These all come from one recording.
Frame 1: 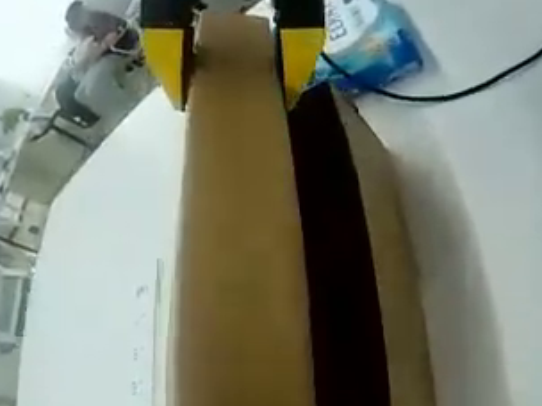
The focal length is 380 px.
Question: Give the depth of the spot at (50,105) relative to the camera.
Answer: Roughly 3.228 meters from the viewpoint.

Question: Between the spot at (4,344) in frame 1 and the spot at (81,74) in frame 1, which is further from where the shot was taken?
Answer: The spot at (81,74) in frame 1, it's more distant.

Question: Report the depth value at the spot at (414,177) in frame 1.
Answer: Approximately 0.286 meters.

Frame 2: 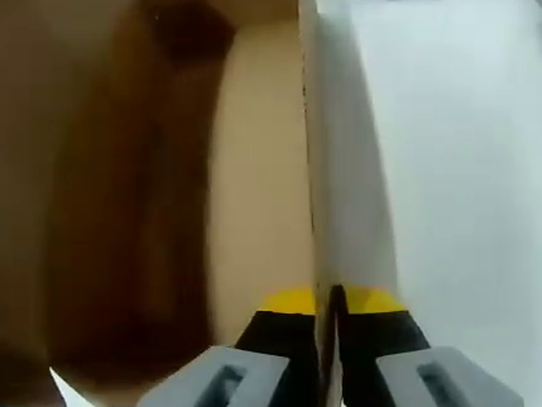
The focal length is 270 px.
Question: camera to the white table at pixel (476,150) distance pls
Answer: Roughly 0.127 meters from the viewpoint.

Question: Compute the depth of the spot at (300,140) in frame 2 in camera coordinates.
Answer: Close to 0.160 meters.

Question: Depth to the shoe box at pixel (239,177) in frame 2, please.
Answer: It's about 0.169 meters away.

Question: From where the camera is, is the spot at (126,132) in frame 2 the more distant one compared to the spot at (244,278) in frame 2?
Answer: Yes.

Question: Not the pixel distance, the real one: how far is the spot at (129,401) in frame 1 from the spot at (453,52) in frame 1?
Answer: Best guess: 0.525 meters.

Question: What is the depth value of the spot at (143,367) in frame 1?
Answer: Around 0.395 meters.

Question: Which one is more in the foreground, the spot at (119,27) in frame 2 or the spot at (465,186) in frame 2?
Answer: The spot at (465,186) in frame 2, by the look of it.

